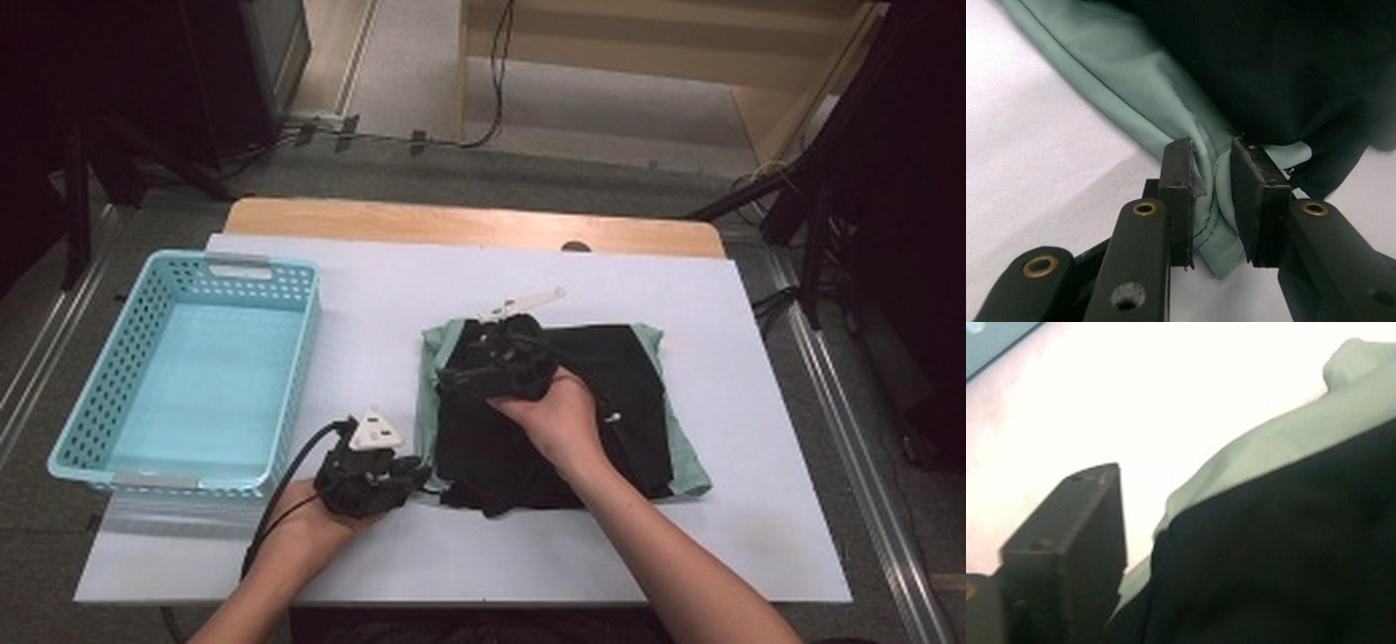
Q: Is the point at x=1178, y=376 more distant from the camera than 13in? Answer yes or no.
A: no
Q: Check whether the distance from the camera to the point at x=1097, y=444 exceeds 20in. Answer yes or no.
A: no
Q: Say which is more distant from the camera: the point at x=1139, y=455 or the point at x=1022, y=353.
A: the point at x=1022, y=353
